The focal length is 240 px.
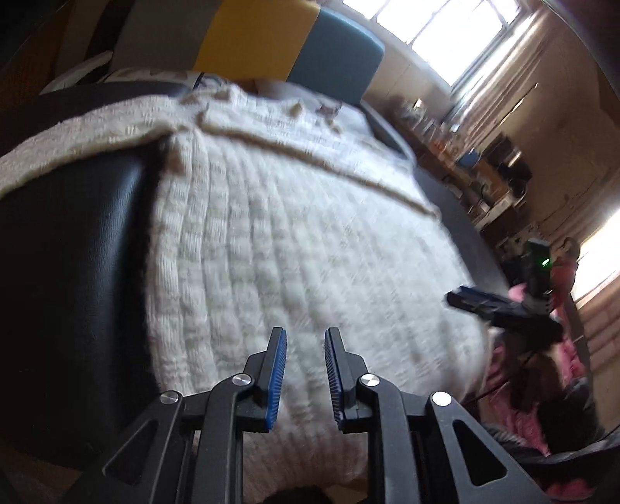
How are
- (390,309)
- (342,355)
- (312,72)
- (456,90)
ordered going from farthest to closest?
(456,90) → (312,72) → (390,309) → (342,355)

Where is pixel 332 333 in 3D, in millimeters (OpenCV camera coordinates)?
(13, 31, 113)

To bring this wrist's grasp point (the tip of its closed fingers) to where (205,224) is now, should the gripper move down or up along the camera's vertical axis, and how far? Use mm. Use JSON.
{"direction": "up", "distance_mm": 73}

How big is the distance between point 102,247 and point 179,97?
1.133ft

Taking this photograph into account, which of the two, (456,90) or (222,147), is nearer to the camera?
(222,147)

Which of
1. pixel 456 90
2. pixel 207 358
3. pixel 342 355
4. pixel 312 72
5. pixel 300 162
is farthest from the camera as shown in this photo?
pixel 456 90

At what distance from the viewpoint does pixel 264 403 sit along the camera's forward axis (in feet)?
0.237

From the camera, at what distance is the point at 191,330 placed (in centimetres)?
14.1

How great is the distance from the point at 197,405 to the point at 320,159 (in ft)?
1.143

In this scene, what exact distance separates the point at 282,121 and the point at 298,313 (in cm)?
33.4

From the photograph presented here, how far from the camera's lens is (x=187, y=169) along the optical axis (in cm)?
20.6

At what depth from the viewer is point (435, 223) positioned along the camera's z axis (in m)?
0.444

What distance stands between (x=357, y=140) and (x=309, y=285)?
0.434m

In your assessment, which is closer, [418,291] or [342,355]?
[342,355]

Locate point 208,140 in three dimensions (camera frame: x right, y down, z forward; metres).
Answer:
(-0.117, -0.155, 0.238)

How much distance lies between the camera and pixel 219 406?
2.51 inches

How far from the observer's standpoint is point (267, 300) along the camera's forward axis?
0.180 m

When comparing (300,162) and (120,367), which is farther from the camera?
(300,162)

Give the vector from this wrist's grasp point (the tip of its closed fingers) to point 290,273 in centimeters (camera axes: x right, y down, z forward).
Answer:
(-1.3, -3.2, 7.1)

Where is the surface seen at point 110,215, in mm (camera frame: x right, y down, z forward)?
(-176, -49, 156)

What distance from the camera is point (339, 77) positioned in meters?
0.802

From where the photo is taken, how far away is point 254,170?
0.252 meters

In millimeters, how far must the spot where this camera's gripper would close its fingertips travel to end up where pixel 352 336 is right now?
80

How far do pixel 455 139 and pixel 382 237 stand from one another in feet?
4.837

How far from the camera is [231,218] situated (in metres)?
0.203

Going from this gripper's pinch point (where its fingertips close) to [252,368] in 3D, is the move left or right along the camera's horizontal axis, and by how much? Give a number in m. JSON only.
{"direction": "left", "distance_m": 0.021}

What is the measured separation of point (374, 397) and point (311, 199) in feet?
0.786
